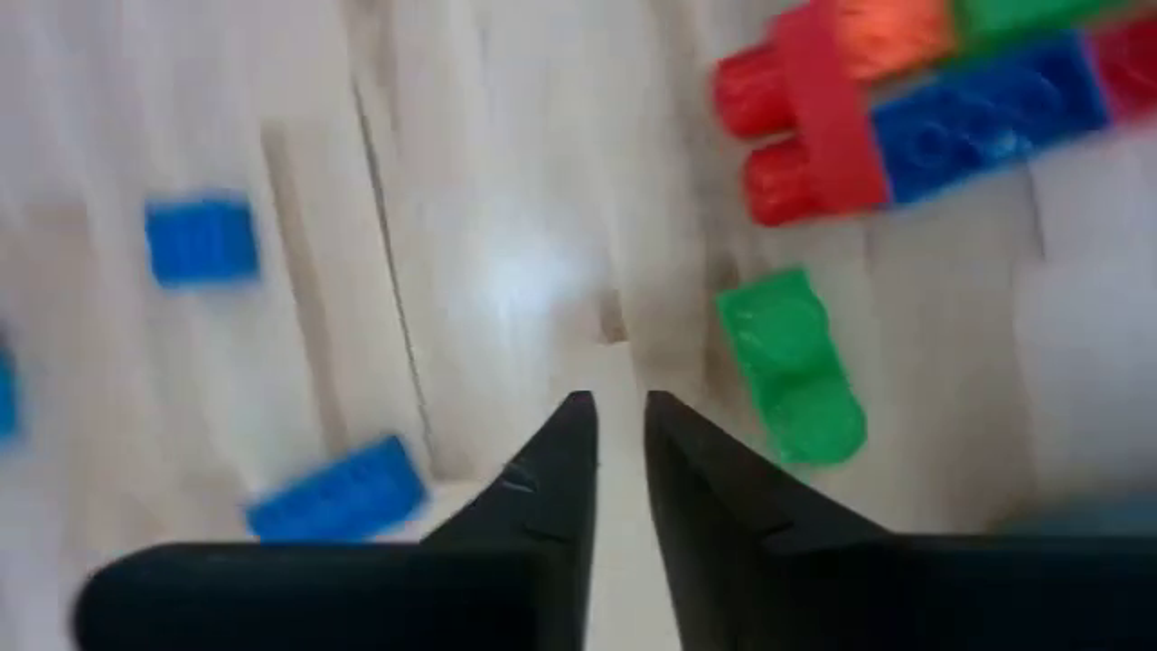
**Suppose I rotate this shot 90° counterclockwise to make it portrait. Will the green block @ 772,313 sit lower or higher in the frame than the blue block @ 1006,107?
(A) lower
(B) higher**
A

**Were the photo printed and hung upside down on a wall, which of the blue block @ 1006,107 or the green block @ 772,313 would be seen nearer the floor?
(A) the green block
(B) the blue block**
B

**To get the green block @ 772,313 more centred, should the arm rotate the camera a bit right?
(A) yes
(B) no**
A

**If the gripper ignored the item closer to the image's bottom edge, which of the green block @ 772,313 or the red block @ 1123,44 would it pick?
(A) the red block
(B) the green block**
A

